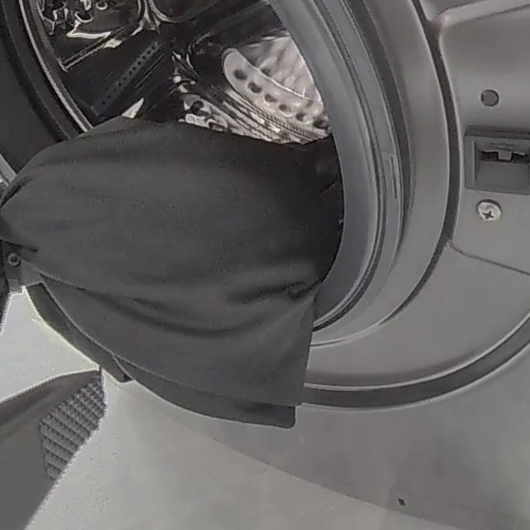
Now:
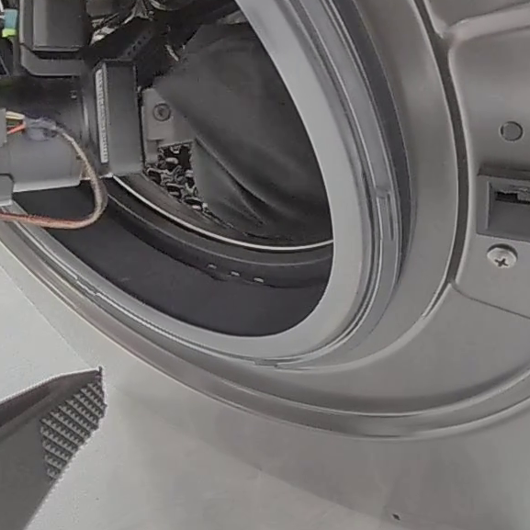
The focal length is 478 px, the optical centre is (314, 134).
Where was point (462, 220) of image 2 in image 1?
[454, 179]
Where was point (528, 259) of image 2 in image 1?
[510, 211]
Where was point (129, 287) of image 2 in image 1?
hidden
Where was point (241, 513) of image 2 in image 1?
[249, 507]
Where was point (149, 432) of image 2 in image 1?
[156, 430]
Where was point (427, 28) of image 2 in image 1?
[420, 16]
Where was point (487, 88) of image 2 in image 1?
[469, 64]
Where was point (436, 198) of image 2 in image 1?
[430, 160]
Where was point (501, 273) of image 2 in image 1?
[489, 226]
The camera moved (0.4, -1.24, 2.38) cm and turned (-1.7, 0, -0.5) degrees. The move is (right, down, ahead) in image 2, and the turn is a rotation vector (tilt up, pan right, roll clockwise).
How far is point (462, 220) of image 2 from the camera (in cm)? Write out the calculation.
In image 1: (454, 179)
Lens distortion: small
Without the rotation = (454, 179) rotated by (1.7, 0, 0.5) degrees = (453, 166)
Disparity in y = 166 - 220 = -54 px
Pixels from centre = 166 - 134 = 32 px
Depth = (focal length * move down - pixels from centre * move ahead) / disparity = (478 * (-1.24) - 32 * 2.38) / (-54) = (-592.72 - 76.16) / (-54) = -668.88 / (-54) = 12.4 cm
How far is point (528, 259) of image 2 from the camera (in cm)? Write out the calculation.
In image 1: (510, 211)
Lens distortion: too large to triangulate
Depth ~ 11.7 cm
